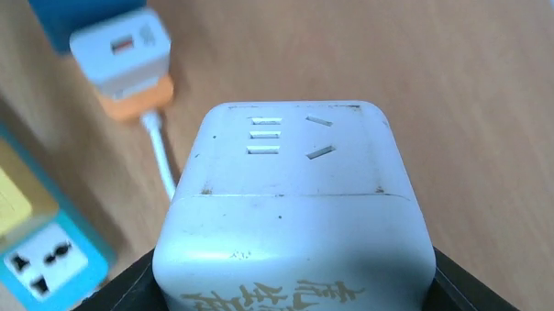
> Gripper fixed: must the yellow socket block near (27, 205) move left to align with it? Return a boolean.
false
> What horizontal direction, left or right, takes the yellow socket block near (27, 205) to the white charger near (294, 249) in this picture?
right
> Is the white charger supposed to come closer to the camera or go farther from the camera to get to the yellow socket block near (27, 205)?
farther
